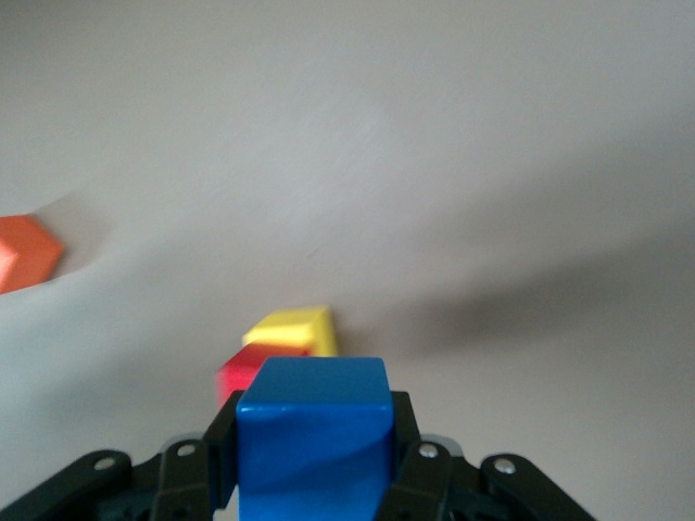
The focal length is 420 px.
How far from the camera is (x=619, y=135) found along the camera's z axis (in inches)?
11.02

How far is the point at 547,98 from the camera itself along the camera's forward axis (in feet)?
0.934

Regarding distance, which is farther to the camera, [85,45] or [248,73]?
[85,45]

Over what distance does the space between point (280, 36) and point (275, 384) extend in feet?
0.904

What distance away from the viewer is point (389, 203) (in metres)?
0.323

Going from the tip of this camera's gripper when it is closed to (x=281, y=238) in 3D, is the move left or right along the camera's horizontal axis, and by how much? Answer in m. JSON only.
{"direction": "left", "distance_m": 0.046}

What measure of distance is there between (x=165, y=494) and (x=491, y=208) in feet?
0.900

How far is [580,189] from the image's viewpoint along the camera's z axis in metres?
0.292

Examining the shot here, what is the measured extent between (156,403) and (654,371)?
433 millimetres

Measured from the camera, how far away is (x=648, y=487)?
32.4 centimetres

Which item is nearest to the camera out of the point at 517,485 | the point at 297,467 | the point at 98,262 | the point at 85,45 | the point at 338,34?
the point at 517,485

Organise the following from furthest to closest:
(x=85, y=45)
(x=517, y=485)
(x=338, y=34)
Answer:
(x=85, y=45) → (x=338, y=34) → (x=517, y=485)

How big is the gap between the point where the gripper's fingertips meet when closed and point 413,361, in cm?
19.4

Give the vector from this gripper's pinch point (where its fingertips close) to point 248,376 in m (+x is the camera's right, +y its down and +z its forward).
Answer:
(-0.050, 0.008, 0.086)

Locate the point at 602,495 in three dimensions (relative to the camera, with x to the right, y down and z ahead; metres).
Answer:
(0.202, 0.187, 0.334)

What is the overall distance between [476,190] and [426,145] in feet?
0.161

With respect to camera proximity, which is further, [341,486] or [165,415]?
[165,415]

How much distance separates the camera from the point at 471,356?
0.334 meters

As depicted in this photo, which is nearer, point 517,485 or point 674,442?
point 517,485

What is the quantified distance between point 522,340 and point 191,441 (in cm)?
27.0

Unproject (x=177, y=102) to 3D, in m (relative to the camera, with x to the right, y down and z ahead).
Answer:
(-0.142, -0.131, 0.343)

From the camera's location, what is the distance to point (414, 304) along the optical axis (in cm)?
33.6

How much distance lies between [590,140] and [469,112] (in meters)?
0.083

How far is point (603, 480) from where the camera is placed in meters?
0.331

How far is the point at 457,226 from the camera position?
0.316m

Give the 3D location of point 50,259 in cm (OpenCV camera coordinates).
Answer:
(-28.3, -0.2, 39.3)

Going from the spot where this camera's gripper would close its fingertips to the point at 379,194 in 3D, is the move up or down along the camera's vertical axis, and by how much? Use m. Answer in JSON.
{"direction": "up", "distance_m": 0.111}
